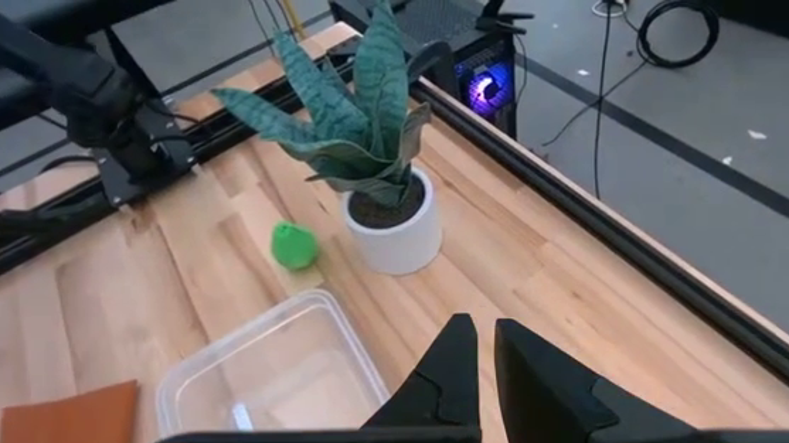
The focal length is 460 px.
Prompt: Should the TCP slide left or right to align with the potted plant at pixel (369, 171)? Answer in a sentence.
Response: Aligning the TCP with the potted plant at pixel (369, 171) requires a shift to the left.

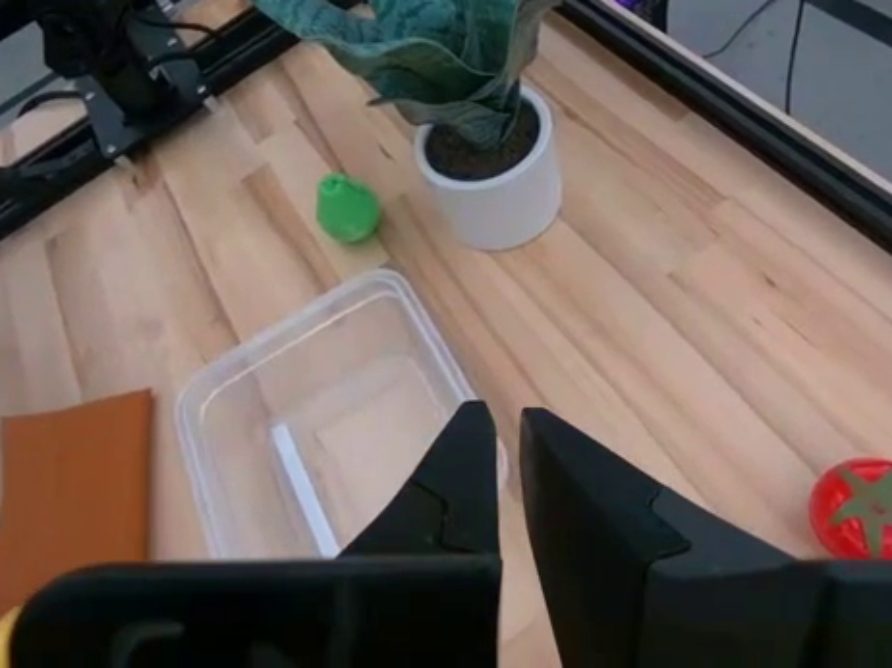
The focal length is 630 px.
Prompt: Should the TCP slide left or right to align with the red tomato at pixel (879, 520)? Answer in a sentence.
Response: Aligning the TCP with the red tomato at pixel (879, 520) requires a shift to the right.

